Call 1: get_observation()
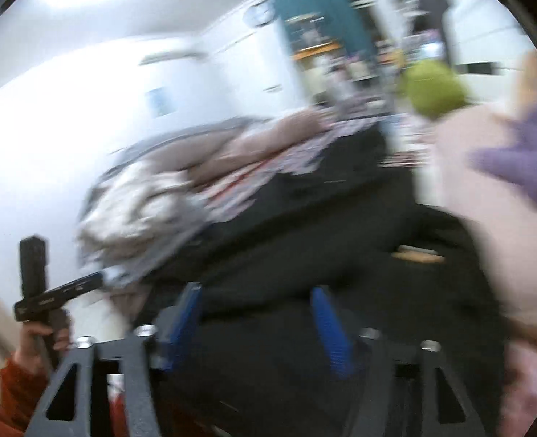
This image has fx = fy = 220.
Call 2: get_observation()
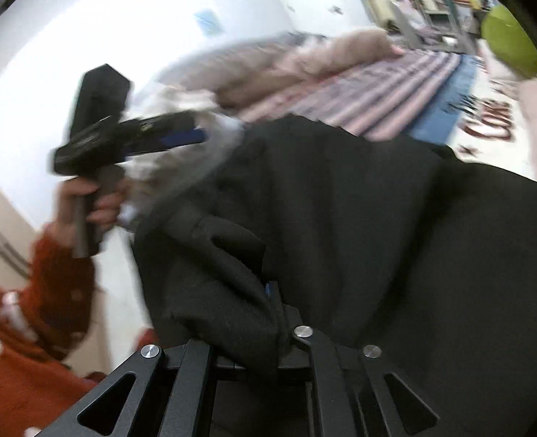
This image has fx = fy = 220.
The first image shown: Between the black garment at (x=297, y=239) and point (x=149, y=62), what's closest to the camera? the black garment at (x=297, y=239)
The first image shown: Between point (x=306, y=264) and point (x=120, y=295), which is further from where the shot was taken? point (x=120, y=295)
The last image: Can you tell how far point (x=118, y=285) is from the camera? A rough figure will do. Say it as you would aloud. forty-seven inches
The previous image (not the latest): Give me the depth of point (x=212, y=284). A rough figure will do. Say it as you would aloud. fourteen inches
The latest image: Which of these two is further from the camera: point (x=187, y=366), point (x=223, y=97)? point (x=223, y=97)
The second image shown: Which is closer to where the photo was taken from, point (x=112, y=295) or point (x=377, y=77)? point (x=377, y=77)
